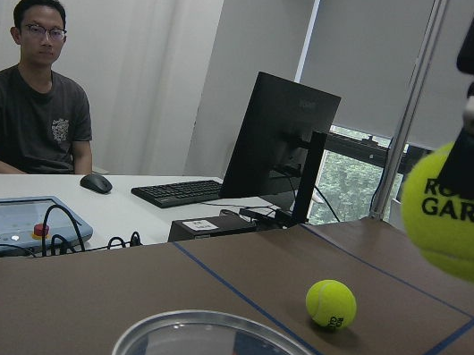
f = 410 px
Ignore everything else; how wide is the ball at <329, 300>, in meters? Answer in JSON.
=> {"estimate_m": 0.068}
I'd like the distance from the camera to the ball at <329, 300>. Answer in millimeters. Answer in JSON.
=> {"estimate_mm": 576}
